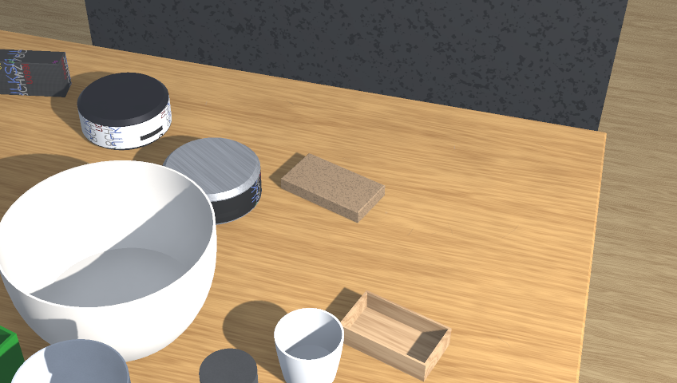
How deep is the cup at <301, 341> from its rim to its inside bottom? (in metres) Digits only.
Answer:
0.034
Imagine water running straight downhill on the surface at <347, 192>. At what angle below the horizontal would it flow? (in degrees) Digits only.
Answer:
0
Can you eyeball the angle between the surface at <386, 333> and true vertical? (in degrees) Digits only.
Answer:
90
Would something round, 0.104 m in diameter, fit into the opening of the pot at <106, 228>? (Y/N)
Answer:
Y.
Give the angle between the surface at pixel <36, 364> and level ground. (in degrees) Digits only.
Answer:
90
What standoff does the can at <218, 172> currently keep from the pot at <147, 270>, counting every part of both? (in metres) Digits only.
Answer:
0.027
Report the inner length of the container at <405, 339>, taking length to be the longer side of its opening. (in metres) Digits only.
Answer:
0.070
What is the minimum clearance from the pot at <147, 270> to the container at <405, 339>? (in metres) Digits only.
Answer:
0.100
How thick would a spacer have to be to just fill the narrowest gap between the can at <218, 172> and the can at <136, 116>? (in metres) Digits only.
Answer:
0.052
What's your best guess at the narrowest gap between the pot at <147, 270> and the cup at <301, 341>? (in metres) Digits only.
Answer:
0.060
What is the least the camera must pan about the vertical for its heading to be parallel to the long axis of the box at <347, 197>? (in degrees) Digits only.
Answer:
57
